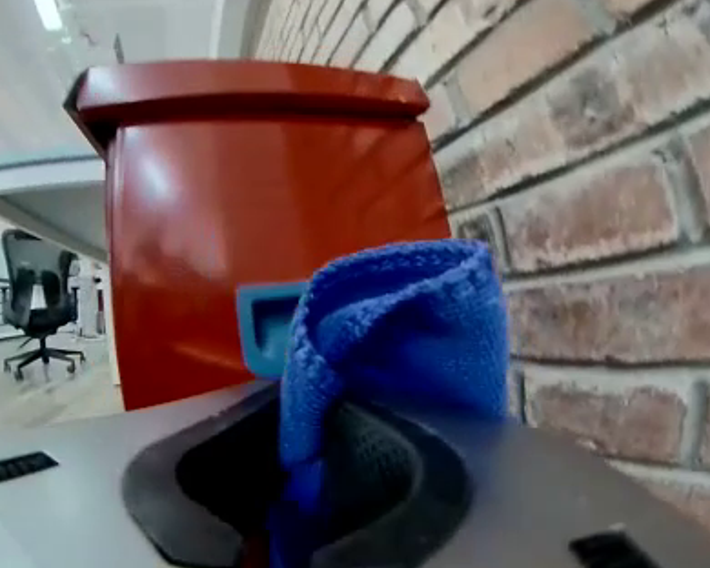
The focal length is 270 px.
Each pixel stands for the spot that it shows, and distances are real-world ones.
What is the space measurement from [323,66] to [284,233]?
9.6 cm

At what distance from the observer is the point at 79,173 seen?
350 mm

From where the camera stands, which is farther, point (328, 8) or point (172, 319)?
point (328, 8)

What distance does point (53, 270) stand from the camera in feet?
4.082

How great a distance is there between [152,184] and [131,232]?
0.072 ft

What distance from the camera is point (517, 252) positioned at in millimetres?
183

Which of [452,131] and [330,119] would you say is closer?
[330,119]

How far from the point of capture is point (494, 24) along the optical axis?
0.144 metres

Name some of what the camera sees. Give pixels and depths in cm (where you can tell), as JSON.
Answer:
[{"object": "blue recessed handle", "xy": [261, 314], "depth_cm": 10.7}, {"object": "blue cloth", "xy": [401, 317]}, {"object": "brick wall", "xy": [661, 135]}]

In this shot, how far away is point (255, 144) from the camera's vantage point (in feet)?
0.359

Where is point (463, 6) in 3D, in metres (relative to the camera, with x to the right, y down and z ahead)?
(0.102, -0.220, 0.155)

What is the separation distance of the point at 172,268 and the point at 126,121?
0.237 feet

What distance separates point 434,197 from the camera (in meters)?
0.161

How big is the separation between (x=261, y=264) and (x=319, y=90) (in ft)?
0.305

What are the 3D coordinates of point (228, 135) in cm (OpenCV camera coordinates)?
(-5.6, -6.7, 10.3)

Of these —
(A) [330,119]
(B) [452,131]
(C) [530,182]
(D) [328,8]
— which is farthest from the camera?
(D) [328,8]

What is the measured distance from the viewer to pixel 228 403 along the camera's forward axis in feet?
0.263

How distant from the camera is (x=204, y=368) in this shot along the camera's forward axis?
0.099m
